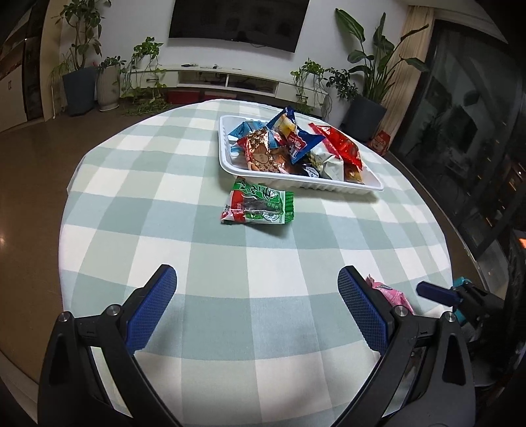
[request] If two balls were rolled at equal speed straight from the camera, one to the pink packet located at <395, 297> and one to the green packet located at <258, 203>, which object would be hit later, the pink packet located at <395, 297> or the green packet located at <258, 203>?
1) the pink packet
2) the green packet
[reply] 2
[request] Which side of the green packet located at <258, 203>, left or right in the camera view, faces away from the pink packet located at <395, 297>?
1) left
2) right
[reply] 1
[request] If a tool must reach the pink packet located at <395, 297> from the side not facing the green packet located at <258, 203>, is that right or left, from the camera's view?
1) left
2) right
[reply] 2
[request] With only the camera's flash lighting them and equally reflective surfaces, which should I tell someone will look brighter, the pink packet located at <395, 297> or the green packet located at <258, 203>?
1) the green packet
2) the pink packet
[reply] 2
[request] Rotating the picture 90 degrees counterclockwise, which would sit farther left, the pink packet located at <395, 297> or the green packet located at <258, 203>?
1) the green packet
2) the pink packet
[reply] 1
